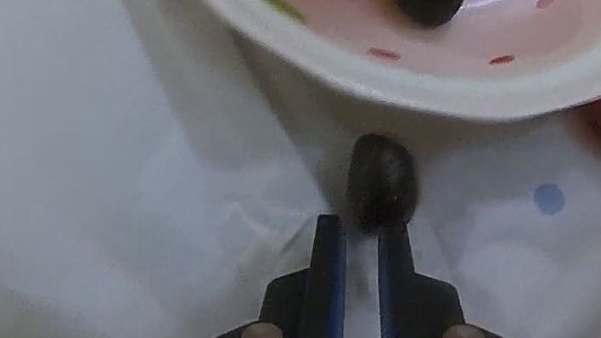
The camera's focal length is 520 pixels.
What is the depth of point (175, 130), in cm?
13.4
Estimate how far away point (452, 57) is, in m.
0.156
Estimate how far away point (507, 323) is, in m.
0.133
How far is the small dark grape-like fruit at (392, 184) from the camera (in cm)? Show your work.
Physical span ≈ 1.8 cm
Edge pixels: (347, 184), (418, 184)
Span in the image = 418 − 347 = 71 px
Distance = focal length × physical span ÷ span in the image = 520 × 1.8 ÷ 71 = 13.2 cm
